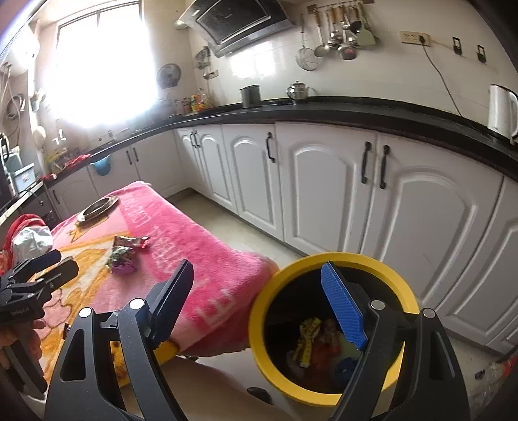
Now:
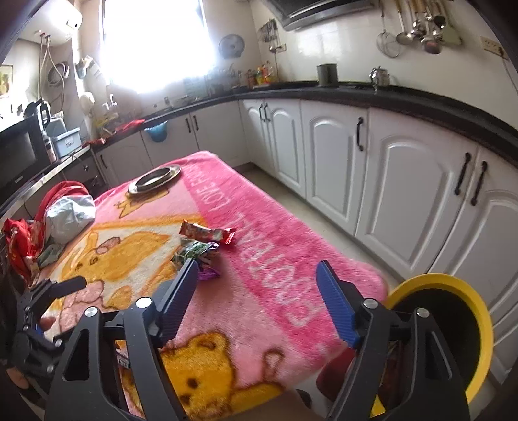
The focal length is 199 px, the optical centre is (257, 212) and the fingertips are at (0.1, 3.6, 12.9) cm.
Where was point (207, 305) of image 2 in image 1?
[128, 290]
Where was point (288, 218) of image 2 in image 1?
[189, 224]
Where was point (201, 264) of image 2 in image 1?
[123, 262]
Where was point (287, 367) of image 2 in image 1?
[176, 326]
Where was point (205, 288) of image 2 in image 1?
[126, 278]
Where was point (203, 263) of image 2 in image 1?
[126, 261]
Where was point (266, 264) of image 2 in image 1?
[168, 258]
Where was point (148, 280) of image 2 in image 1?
[92, 281]
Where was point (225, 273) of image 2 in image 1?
[140, 268]
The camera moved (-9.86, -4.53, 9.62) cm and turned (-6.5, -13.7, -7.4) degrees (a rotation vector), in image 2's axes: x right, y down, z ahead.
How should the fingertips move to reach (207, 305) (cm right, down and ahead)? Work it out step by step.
Match in image 1: (128, 290)
Lens distortion: too large to triangulate
Depth by eye ≈ 22.8 cm
Right of the camera ≈ -6.3 cm
Down from the camera ≈ 11.8 cm
Offset = (right, down, depth) - fingertips = (-6.3, 11.8, 22.8) - (0.1, 3.6, 12.9) = (-6.4, 8.2, 9.9) cm
Is that point where the fingertips would close? no
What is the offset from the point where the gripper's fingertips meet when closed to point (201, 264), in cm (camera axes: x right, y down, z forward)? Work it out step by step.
Match in image 1: (123, 262)
Lens distortion: too large to triangulate
Depth by eye ≈ 26.3 cm
Right of the camera ≈ -7.8 cm
Down from the camera ≈ 7.2 cm
Offset = (right, down, depth) - fingertips = (-7.8, 7.2, 26.3) - (0.1, 3.6, 12.9) = (-7.9, 3.6, 13.4) cm
Is that point where the fingertips would close? no
